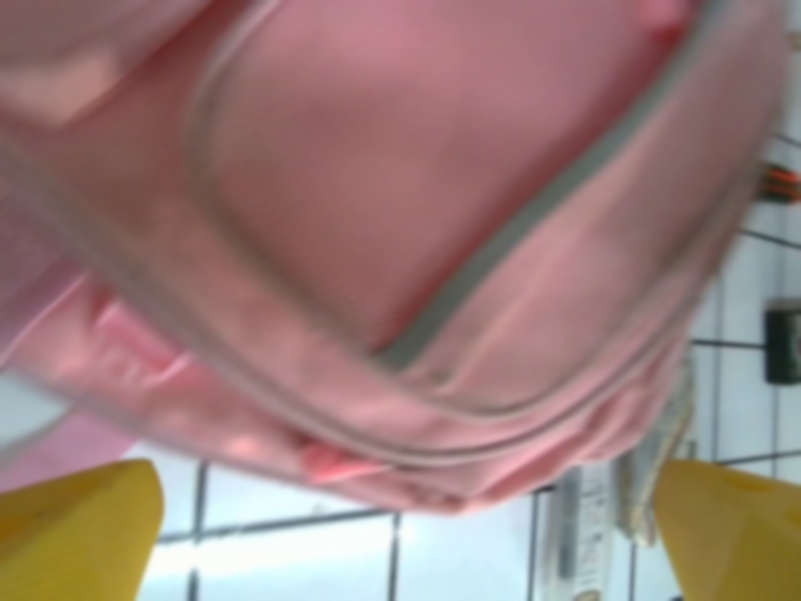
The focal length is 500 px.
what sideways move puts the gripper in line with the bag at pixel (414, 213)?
right by 0.3 cm
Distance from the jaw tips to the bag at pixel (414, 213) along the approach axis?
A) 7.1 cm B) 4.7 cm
A) 7.1 cm
